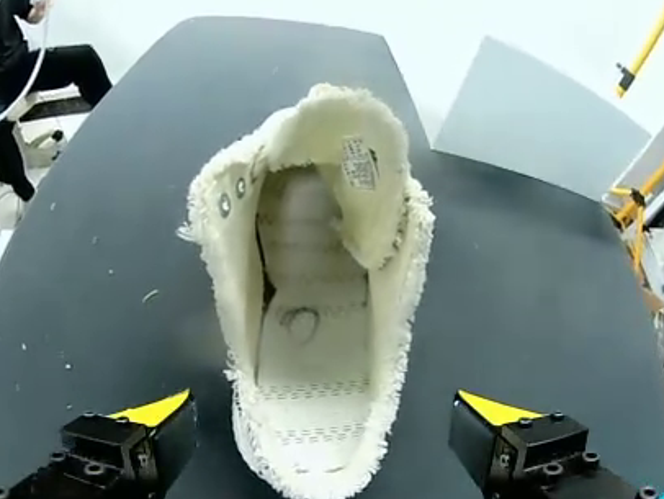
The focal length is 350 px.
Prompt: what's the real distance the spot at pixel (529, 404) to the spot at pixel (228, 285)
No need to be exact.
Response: 22 centimeters

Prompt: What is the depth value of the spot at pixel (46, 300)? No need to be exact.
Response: 18 centimeters

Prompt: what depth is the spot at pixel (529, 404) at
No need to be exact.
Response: 20 centimeters

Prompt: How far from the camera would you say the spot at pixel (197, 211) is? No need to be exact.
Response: 12 centimeters

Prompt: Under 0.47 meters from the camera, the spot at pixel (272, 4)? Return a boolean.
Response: False

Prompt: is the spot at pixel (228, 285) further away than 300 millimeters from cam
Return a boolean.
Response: False

